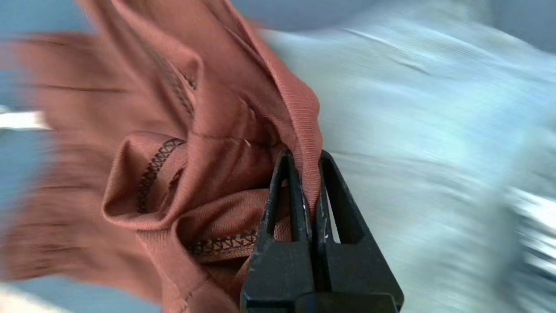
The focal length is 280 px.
Of the point at column 35, row 111 and the point at column 125, row 154, which has the smaller depth?
The point at column 125, row 154 sits closer.
quick q: the point at column 121, row 124 under 4.9 inches from the cam?
No
How far does the point at column 51, row 75 lie from the point of view of this shot?
It's roughly 9.1 inches from the lens.
depth of the point at column 87, row 109
I'd estimate 9.1 inches.
the camera and the point at column 17, row 105 more than 4 inches apart?
Yes
What is the Euclidean distance between the point at column 172, row 66 and the point at column 121, row 124?
Roughly 2.6 inches.
